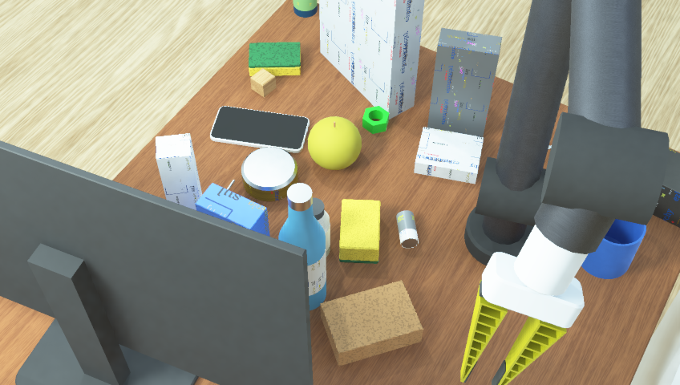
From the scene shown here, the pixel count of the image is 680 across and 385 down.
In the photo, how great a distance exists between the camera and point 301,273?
2.576ft

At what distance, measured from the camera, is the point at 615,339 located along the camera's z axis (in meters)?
1.206

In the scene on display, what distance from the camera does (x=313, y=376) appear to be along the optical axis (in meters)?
1.172

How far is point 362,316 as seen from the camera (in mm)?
1184

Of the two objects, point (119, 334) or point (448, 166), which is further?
point (448, 166)

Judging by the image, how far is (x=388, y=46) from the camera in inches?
52.19

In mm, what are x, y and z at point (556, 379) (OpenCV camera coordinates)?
(285, 246, 1170)

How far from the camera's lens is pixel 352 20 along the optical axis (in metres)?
1.384

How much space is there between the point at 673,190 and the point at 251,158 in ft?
2.031

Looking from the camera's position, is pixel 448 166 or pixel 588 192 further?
pixel 448 166

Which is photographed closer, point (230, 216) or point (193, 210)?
point (193, 210)

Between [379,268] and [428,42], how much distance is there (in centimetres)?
137.6

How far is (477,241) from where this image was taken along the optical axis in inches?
49.63

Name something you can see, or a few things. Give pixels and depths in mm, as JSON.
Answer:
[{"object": "box", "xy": [463, 81], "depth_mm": 1326}]

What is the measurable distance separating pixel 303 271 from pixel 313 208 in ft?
1.410

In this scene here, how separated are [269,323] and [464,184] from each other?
1.850 feet

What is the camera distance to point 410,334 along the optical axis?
117.3cm

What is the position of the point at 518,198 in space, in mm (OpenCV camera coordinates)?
(235, 8, 1171)
